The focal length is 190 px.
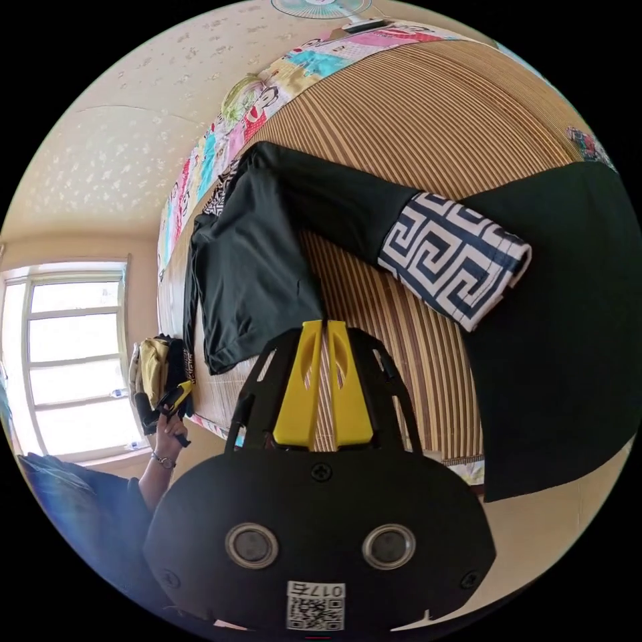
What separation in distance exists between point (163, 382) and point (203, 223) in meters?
0.671

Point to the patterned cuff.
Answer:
[455,257]

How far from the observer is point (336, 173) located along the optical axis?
0.785ft

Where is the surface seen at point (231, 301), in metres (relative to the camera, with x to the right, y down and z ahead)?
(-0.218, -0.067, 0.439)

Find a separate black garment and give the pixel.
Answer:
(568, 334)

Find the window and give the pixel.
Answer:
(73,361)

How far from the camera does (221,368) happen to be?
50.0cm

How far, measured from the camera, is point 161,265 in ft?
3.668

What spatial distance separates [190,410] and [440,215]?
3.626 ft

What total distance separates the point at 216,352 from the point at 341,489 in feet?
1.841

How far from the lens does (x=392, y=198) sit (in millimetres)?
181

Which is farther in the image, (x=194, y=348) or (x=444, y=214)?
(x=194, y=348)

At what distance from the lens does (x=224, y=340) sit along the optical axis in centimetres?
47.7

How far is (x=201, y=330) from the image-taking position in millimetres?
578

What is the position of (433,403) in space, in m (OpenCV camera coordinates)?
(0.134, 0.088, 0.185)

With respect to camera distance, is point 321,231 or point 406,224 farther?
point 321,231

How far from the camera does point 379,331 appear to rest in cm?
22.3

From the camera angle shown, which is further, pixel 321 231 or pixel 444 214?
pixel 321 231

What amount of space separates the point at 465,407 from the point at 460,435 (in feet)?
0.126

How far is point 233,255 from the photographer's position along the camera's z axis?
0.419 m
